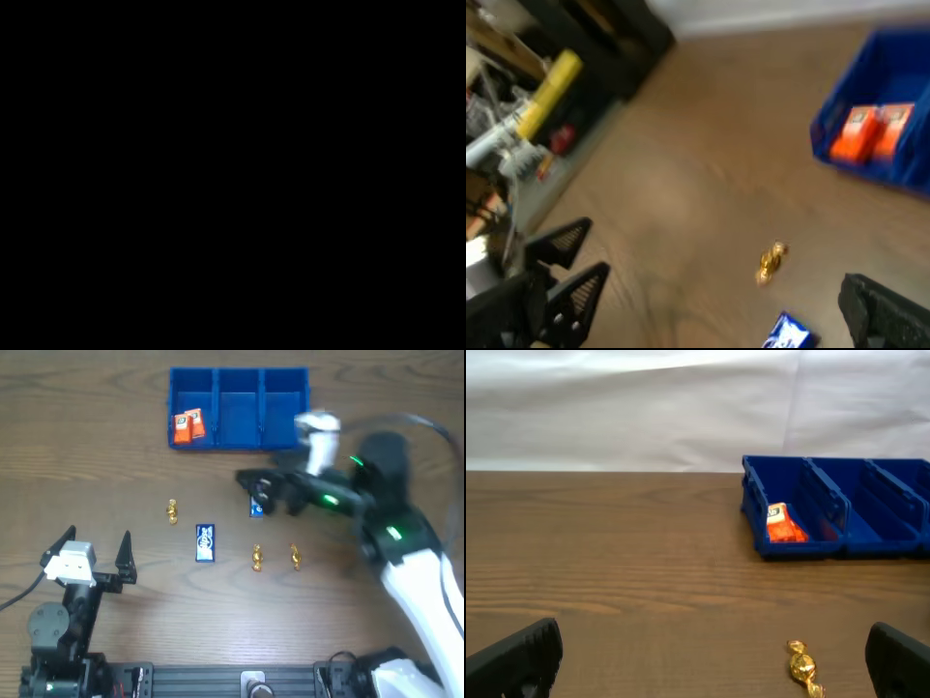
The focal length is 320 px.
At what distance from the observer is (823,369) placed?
0.512 metres

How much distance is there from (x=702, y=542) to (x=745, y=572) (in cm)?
7.5

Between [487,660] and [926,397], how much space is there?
69.8cm

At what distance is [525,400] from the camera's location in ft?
1.707

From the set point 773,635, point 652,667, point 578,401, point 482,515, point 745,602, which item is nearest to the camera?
point 652,667

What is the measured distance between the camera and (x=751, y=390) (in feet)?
1.715

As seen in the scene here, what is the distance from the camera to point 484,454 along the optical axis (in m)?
0.561

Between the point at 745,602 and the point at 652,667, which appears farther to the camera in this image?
the point at 745,602

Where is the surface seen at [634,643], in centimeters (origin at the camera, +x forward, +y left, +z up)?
(28.1, 5.6, -10.6)

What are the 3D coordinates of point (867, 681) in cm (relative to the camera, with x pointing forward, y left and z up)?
(25.9, -14.3, -13.1)

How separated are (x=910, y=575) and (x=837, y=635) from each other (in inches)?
6.20

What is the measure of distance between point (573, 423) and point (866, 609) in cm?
51.4

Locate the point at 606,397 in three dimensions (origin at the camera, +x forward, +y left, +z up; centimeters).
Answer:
(52.1, 14.8, 20.7)

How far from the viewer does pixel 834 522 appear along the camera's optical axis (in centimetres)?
37.2

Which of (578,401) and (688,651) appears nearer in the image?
(688,651)

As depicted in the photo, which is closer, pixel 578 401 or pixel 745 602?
pixel 745 602

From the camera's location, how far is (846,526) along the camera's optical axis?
35.7 centimetres

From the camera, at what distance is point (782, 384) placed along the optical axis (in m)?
0.520

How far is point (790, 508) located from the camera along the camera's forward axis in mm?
480

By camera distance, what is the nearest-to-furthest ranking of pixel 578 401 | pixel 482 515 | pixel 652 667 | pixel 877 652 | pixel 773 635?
pixel 877 652
pixel 652 667
pixel 773 635
pixel 482 515
pixel 578 401

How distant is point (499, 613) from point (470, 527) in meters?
0.180

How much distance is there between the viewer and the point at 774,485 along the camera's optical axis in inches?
18.82

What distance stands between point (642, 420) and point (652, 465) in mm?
82
